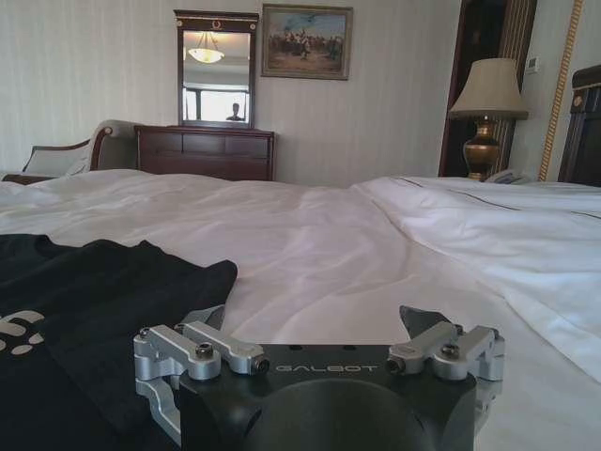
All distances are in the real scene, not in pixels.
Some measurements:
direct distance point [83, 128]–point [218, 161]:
1.49 m
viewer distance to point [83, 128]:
3.46 m
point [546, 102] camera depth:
1.98 m
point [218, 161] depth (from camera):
3.04 m
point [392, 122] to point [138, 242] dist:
3.21 m
